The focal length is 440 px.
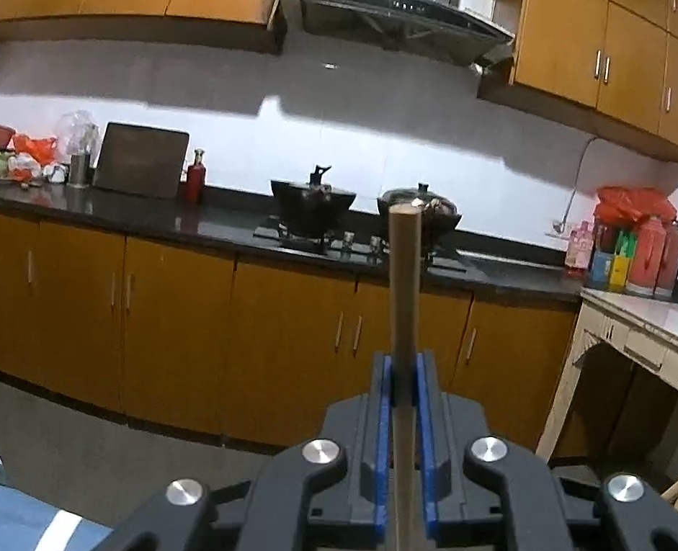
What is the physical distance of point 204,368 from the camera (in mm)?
1426

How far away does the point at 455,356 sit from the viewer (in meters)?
1.448

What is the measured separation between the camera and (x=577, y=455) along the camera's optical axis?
1.585 metres

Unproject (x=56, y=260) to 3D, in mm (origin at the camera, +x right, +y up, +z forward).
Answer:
(-998, 40, 1322)

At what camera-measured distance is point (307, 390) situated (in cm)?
145.7

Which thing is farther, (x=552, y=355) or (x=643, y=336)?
(x=552, y=355)

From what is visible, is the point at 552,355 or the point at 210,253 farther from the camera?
the point at 552,355

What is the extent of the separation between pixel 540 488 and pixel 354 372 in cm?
141.2

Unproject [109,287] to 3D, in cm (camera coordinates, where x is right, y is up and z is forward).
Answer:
(-77.6, -4.5, 134.9)

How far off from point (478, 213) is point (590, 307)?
745 mm

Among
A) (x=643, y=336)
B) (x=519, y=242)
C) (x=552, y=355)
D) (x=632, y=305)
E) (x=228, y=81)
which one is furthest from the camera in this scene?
(x=519, y=242)

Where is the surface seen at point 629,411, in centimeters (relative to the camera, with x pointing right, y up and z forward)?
(122.2, -61.0, 154.0)

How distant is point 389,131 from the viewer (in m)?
1.824

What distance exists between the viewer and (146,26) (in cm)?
146.8

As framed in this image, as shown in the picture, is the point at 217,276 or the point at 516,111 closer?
the point at 217,276

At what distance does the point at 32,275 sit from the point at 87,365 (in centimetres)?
38.1

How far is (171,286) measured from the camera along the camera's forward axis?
1357 mm

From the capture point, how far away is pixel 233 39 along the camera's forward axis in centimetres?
157.0

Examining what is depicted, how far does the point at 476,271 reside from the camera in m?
1.502

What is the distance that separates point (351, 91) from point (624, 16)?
1268mm

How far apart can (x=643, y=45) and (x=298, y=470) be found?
2118mm

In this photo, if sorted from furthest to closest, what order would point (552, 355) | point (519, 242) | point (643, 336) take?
point (519, 242) > point (552, 355) > point (643, 336)

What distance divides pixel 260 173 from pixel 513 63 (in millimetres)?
1123
